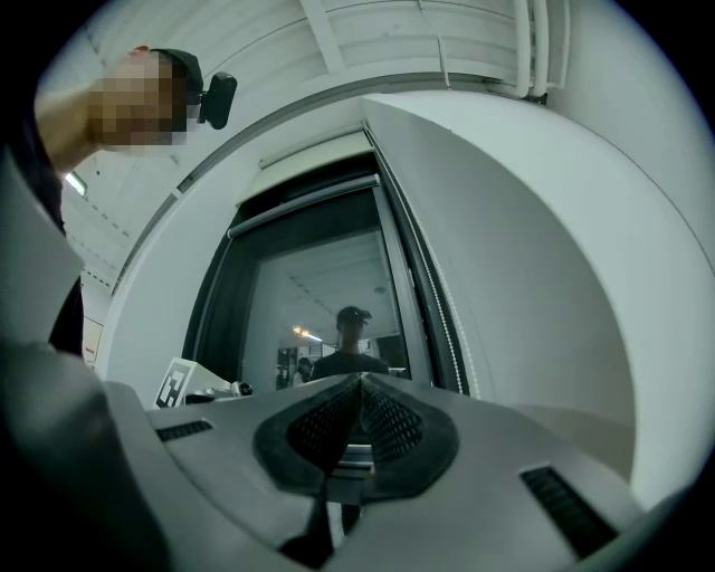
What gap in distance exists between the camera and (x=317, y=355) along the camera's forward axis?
1.280ft

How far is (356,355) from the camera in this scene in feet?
1.20

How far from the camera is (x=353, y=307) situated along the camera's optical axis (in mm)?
426

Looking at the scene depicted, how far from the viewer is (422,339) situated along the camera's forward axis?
0.970 ft

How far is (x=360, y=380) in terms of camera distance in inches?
3.87

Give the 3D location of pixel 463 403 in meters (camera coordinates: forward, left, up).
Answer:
(0.058, -0.045, -0.051)

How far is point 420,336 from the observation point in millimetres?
298

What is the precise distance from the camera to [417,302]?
333mm

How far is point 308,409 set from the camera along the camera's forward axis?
6.1cm

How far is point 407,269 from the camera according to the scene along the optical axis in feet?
1.22
